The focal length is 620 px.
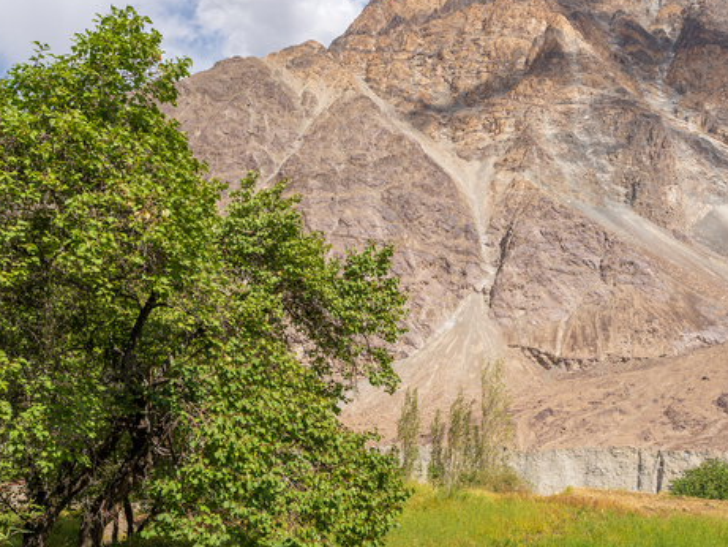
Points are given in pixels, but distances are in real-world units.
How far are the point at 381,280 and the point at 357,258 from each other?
0.78 m

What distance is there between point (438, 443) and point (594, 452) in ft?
76.3

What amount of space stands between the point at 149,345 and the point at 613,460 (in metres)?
63.2

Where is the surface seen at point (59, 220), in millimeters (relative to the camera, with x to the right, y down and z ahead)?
(-3428, -567, 6630)

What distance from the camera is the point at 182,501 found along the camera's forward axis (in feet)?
21.7

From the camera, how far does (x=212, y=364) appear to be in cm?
733

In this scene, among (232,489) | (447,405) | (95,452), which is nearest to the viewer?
(232,489)

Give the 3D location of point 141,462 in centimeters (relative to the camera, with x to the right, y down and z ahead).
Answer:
(-315, 267, 806)

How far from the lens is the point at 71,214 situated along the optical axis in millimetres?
7002

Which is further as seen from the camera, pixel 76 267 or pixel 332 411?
pixel 332 411

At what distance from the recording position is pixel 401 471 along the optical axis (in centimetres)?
895

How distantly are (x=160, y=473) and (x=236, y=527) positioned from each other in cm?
123

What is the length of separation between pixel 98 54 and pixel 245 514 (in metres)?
6.36

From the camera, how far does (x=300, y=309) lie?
11458 millimetres

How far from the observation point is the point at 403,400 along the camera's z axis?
76.0 metres

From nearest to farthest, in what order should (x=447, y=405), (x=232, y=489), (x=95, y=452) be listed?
(x=232, y=489) → (x=95, y=452) → (x=447, y=405)

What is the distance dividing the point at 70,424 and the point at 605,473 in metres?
64.0

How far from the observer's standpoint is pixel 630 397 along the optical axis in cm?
7284

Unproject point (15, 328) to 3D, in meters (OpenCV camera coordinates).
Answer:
(-4.38, 0.69, 7.18)

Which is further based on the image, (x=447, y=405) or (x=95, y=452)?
(x=447, y=405)

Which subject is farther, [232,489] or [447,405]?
[447,405]

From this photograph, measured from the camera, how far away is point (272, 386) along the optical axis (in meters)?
7.68

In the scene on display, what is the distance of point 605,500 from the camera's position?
22517 millimetres
